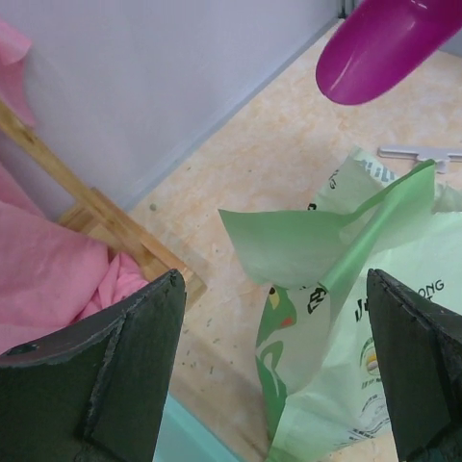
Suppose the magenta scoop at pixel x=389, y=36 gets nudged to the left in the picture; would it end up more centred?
yes

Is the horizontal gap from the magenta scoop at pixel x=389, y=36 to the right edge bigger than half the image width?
no

